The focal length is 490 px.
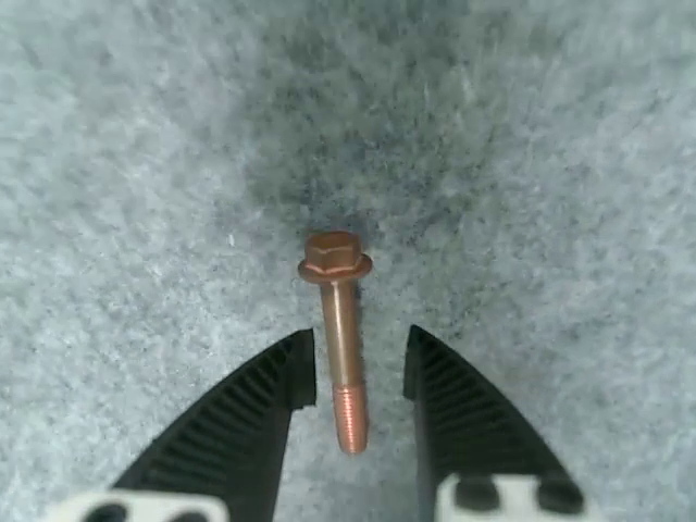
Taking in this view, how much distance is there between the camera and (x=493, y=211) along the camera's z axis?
0.14 metres

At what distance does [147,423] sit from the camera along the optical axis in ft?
0.54

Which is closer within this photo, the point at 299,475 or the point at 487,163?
the point at 487,163

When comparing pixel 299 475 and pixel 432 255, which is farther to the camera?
pixel 299 475

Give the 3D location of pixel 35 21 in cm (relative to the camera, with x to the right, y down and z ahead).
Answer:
(-8.1, -6.2, 12.7)

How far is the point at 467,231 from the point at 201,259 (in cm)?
7.9

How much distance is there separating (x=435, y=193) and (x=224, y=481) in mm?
93

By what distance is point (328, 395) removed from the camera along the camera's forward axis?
0.530 ft

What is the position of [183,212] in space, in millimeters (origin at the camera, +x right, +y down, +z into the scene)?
(-47, -14, 142)

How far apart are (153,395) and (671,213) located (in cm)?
16.8

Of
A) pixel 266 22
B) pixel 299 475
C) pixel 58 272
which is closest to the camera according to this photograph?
pixel 266 22

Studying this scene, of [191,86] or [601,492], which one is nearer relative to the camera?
[191,86]

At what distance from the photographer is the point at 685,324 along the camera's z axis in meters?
0.15

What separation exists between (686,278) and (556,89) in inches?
2.81

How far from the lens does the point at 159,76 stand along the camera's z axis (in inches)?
5.14

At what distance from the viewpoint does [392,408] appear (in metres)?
0.16

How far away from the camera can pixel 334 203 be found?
0.14 metres

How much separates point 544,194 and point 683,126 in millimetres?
41

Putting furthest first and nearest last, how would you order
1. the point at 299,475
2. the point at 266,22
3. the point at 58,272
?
1. the point at 299,475
2. the point at 58,272
3. the point at 266,22

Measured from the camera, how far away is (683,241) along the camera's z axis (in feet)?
0.48

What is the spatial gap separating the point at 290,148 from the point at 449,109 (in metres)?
0.04

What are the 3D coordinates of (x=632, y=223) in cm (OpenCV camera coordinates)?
(8.3, -1.1, 14.3)

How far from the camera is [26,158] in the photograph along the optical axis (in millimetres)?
137
